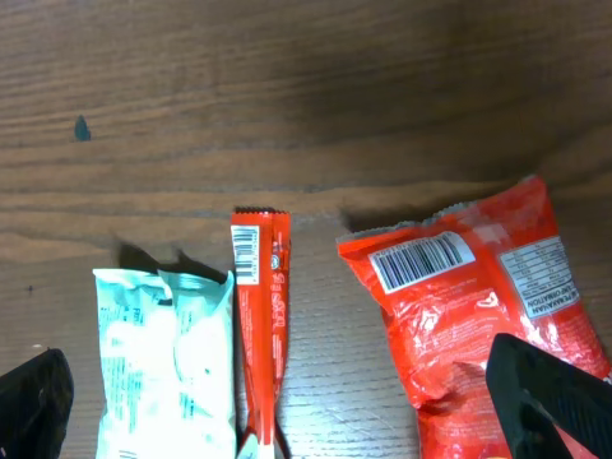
Quick check: how far is pixel <200, 154> from pixel <198, 423> (inches)?

Approximately 5.9 inches.

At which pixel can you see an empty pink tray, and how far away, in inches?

I don't see the empty pink tray anywhere in the frame.

Need depth of the pale packet at pixel <165, 357> from the camera. Use inches.

Somewhere near 8.3 inches.

